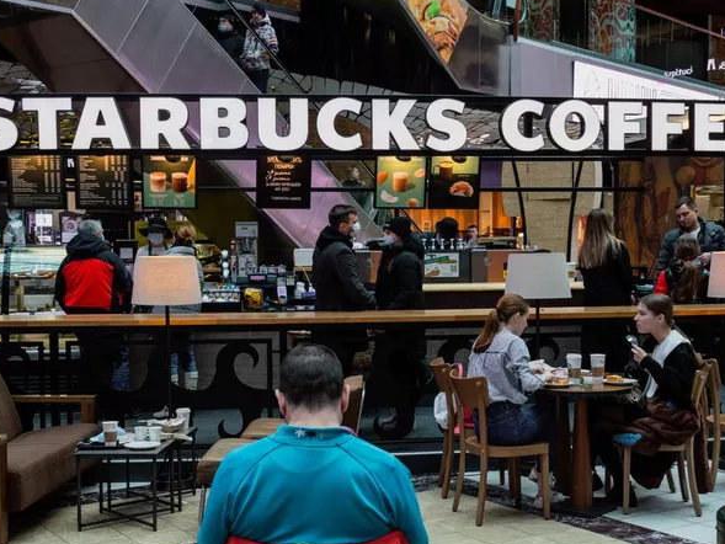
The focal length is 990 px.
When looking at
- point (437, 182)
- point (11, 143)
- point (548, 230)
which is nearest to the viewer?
point (11, 143)

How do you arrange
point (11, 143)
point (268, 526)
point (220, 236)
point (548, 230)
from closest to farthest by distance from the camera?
point (268, 526) < point (11, 143) < point (220, 236) < point (548, 230)

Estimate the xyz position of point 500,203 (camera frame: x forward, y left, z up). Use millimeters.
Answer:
(22579, -3141, 1554)

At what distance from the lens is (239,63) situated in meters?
12.7

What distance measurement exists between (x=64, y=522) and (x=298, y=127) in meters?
3.56

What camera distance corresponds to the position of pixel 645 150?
8.38 meters

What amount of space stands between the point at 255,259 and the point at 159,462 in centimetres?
436

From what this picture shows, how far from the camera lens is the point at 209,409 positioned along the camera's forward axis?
817cm

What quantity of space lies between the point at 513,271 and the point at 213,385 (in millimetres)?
2626

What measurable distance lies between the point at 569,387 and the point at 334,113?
3.14 meters

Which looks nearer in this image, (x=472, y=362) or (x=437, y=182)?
(x=472, y=362)

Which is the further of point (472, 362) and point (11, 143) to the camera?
point (11, 143)

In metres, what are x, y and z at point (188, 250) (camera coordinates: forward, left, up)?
(9.59, 1.66, 0.20)

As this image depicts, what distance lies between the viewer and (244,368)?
10.6 metres

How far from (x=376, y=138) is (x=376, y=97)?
1.08 ft

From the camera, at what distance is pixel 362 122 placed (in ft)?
54.9

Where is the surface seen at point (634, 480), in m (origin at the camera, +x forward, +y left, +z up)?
(7.06, -1.97, -1.51)

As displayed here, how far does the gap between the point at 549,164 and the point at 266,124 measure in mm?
10313

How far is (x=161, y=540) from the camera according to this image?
19.6ft

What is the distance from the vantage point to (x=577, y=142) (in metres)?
8.37

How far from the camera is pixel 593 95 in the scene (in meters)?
15.0

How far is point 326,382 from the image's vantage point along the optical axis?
2665 mm

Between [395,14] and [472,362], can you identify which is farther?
[395,14]
